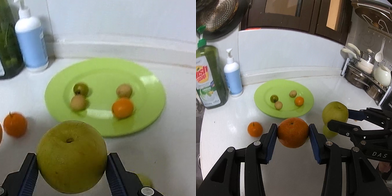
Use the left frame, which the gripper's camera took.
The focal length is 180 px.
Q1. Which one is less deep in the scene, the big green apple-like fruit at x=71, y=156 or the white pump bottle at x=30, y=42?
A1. the big green apple-like fruit

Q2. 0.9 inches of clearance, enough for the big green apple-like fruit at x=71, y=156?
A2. no

